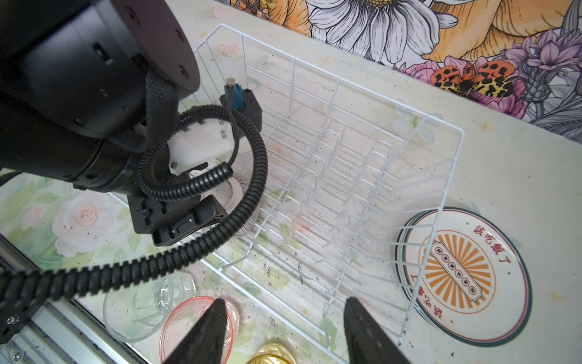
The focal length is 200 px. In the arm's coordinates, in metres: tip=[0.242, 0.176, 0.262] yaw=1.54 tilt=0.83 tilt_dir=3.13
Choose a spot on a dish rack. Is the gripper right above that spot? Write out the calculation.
Dish rack: pixel (356, 175)
Where the gripper would land: (287, 285)
Gap right in the picture ≈ 0.137 m
Gap up in the picture ≈ 0.184 m
Picture right, in the arm's axes = (cos(yaw), sin(yaw)) = (cos(1.54), sin(1.54)) = (0.031, 1.000)
Picture up, in the arm's axes = (-sin(yaw), cos(yaw)) = (-1.000, 0.031)
Move = gap right × picture right + gap up × picture up = 0.137 × (0.031, 1.000) + 0.184 × (-1.000, 0.031) = (-0.180, 0.143) m
Goal = tip + move = (0.242, 0.176) + (-0.180, 0.143) = (0.062, 0.319) m
Distance to move = √((-0.180)² + 0.143²) = 0.230 m
Lined up (within 0.02 m)? 0.230 ≥ 0.02, so no
